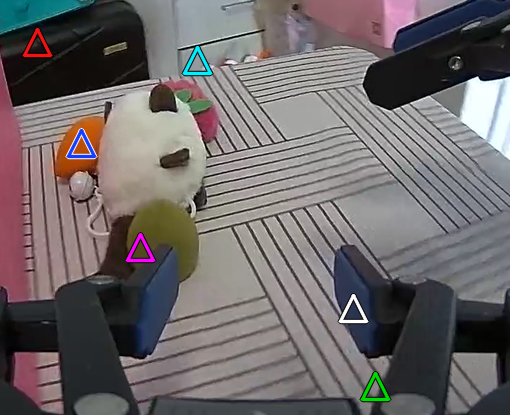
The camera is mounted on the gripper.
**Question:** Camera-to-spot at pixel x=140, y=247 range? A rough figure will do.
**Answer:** around 276 mm

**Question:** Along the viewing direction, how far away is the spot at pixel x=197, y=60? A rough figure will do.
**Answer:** around 1334 mm

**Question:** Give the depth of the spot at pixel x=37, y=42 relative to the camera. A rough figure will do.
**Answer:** around 877 mm

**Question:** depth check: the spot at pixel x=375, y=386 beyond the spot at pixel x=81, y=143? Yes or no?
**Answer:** no

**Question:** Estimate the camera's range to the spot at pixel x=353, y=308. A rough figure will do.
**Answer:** around 125 mm

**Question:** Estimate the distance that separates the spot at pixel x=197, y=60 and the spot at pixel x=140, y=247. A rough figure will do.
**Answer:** around 1138 mm

